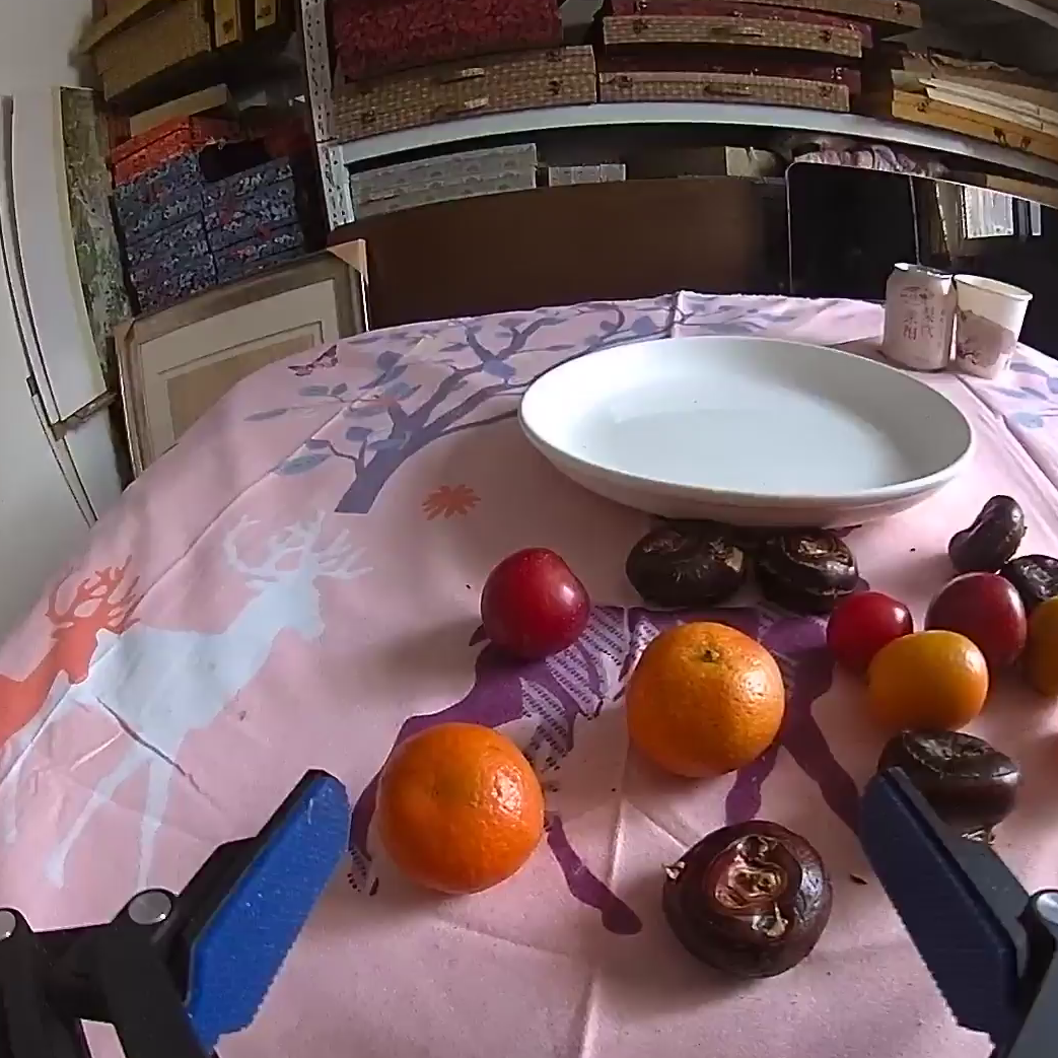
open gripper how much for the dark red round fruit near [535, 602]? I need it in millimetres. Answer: 37 mm
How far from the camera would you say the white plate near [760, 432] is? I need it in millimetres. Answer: 356 mm
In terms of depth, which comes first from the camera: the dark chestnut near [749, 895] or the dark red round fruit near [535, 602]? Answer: the dark chestnut
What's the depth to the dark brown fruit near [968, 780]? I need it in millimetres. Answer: 136 mm
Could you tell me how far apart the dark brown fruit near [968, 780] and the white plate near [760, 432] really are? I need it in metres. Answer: 0.265 m
